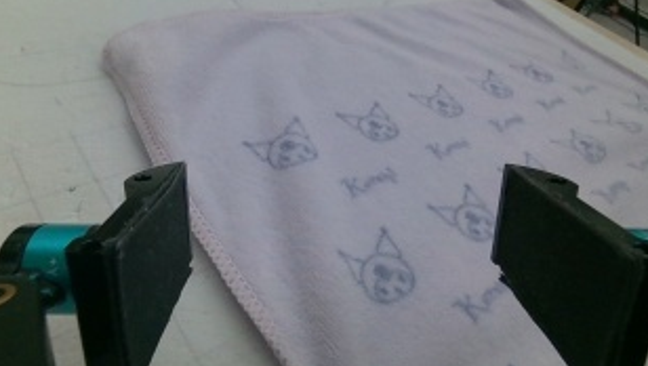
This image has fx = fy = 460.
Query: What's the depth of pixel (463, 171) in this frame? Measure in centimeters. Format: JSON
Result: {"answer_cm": 21.3}
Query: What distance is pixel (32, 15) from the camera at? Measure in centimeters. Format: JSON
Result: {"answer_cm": 20.5}
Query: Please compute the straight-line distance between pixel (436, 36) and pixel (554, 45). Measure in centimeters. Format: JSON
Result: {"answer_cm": 11.5}
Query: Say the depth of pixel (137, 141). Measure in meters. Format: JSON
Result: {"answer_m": 0.168}
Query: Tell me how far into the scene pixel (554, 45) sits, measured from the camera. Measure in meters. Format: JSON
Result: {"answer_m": 0.364}
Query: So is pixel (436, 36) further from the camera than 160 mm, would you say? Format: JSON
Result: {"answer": true}
